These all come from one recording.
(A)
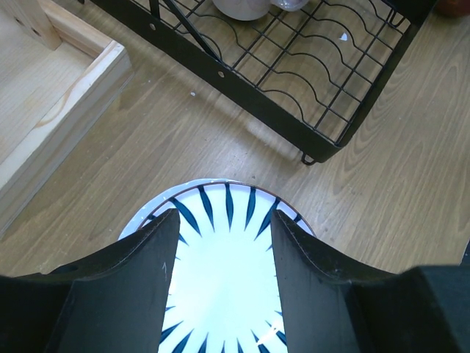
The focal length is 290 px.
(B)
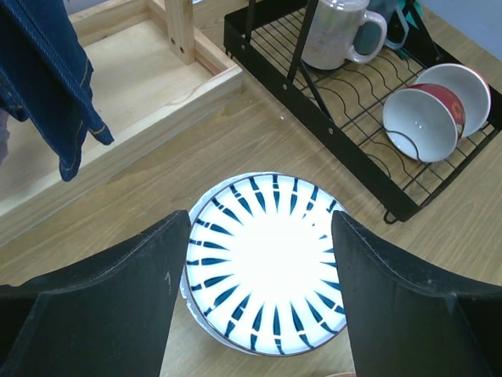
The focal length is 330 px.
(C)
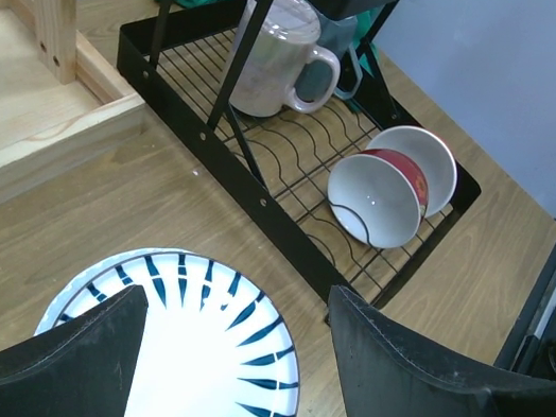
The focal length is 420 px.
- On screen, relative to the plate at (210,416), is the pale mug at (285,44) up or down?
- up
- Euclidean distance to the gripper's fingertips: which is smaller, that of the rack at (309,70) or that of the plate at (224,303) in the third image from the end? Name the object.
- the plate
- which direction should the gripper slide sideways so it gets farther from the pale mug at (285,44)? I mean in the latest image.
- left
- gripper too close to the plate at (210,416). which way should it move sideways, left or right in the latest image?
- right
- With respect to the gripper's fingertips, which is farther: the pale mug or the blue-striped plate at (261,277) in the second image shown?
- the pale mug
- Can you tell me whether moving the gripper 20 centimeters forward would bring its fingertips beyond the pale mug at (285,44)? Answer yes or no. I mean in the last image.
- no
